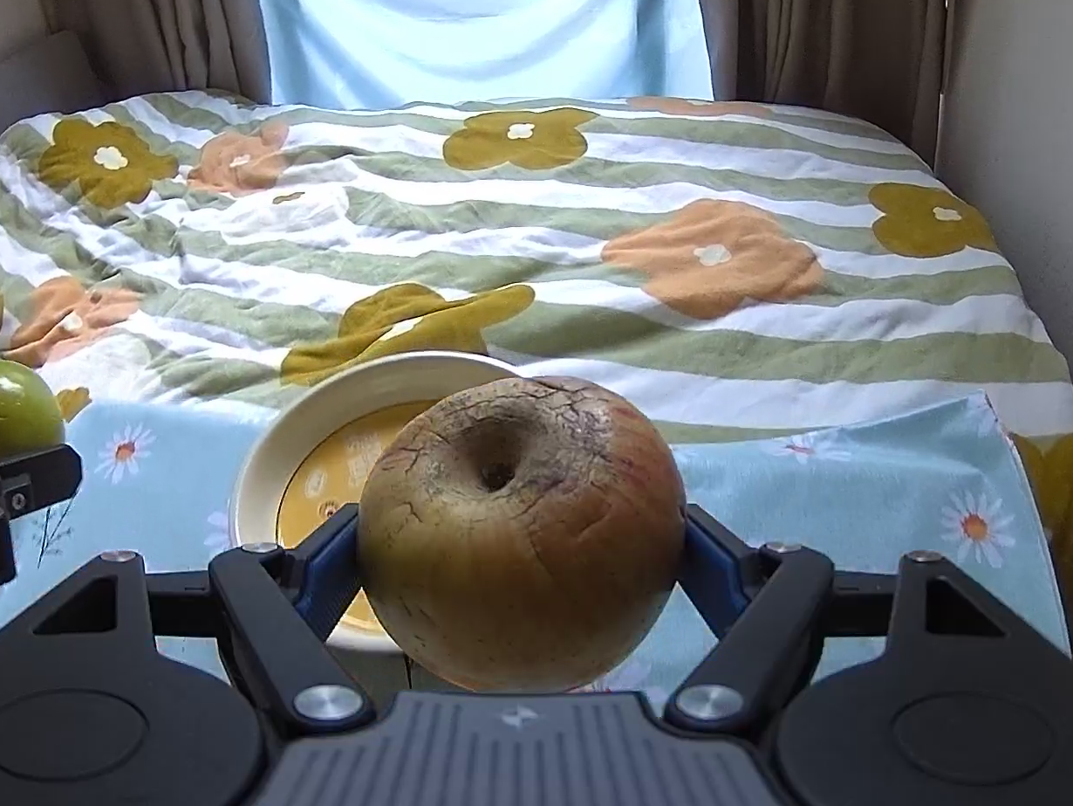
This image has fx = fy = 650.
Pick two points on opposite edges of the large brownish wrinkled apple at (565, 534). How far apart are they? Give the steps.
Real size ≈ 5.9 cm
Edges: (357, 531), (682, 536)
Size in the image = √((682 − 357)² + (536 − 531)²) = 325 px
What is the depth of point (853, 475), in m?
0.353
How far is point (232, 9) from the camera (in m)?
1.384
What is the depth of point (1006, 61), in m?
0.839
